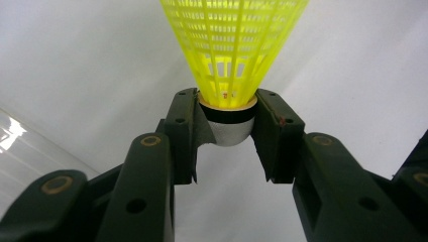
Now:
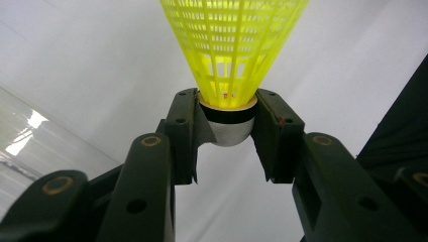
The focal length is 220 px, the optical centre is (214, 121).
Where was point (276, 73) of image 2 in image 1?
[304, 77]
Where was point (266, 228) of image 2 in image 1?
out of view
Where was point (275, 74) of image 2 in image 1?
[303, 78]
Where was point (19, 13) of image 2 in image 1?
out of view
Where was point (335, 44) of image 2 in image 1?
[374, 45]
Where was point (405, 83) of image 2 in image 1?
out of view
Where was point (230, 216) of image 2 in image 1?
out of view
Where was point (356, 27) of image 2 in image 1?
[400, 24]
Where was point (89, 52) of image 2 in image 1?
[81, 49]
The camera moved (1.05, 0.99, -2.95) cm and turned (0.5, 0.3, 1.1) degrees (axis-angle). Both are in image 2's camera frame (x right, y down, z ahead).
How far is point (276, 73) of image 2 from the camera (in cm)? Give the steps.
In image 1: (304, 77)
Lens distortion: small
Corrected for the turn = (304, 77) rotated by (-0.5, -0.3, -1.1) degrees = (302, 77)
Disparity in x = 302 - 276 = 26 px
Pixels from centre = 302 - 214 = 88 px
Depth = (focal length * move right - pixels from centre * move ahead) / disparity = (220 * 1.05 - 88 * (-2.95)) / 26 = (231 - (-259.6)) / 26 = 490.6 / 26 = 18.9 cm
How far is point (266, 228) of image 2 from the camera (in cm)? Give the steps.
In image 1: out of view, so can't triangulate
Depth by eye ≈ 19.5 cm
